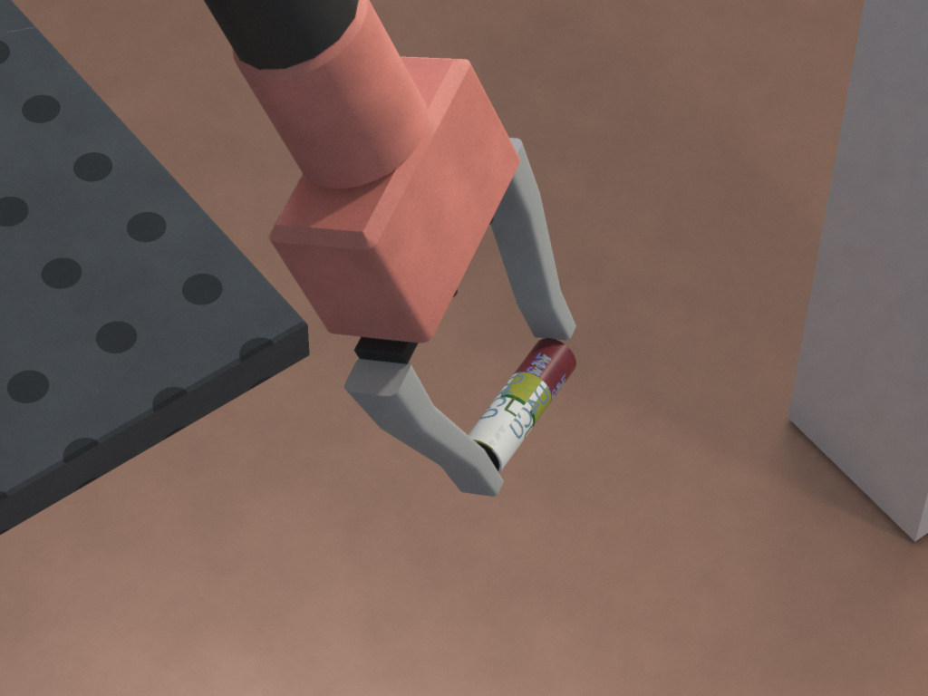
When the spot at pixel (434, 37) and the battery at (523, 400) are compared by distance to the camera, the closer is the battery at (523, 400).
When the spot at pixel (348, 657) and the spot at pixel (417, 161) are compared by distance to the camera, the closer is the spot at pixel (417, 161).
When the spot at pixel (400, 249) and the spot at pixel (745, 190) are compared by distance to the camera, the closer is the spot at pixel (400, 249).
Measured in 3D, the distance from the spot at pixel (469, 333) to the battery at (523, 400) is 1.49 meters.
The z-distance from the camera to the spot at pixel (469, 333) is 2.51 meters.
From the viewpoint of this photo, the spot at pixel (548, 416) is 2.45 meters away.
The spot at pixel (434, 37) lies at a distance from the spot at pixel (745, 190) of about 0.37 meters.
